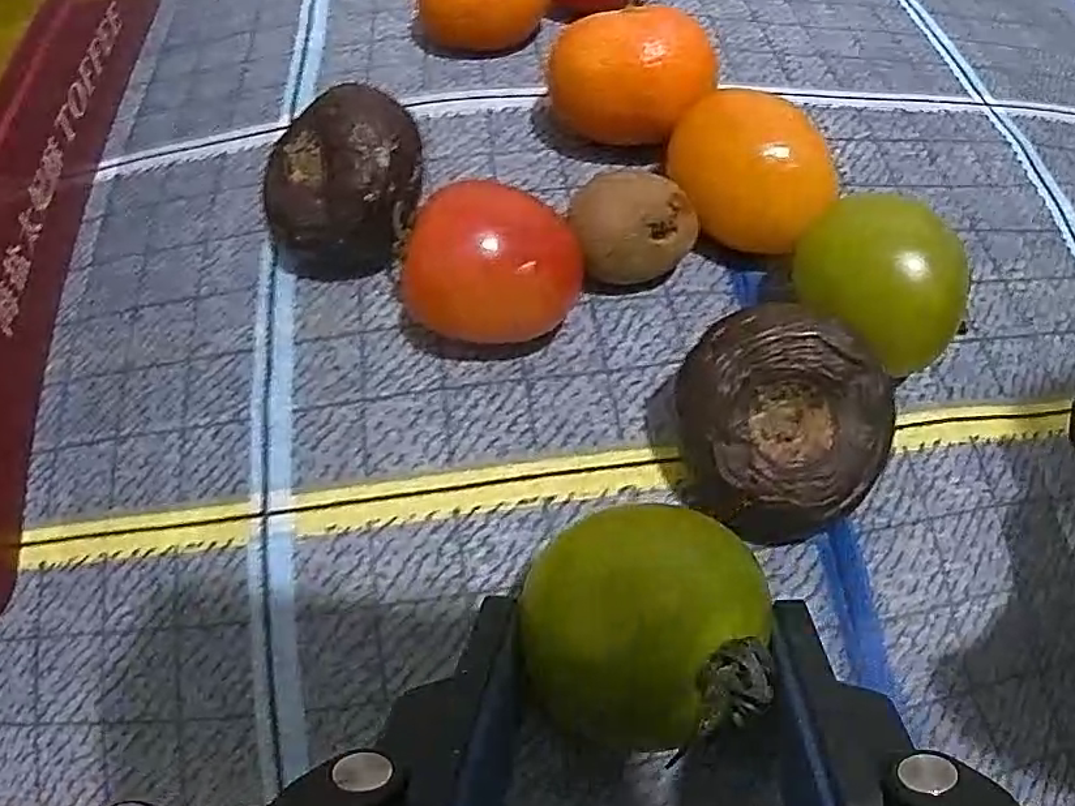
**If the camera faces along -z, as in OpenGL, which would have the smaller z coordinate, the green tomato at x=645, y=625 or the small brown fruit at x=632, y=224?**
the small brown fruit

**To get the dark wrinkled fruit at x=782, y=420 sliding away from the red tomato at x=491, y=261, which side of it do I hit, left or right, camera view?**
left

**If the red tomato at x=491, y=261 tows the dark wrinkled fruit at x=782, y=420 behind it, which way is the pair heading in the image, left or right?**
left

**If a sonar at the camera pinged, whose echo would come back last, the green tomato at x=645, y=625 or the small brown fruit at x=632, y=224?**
the small brown fruit

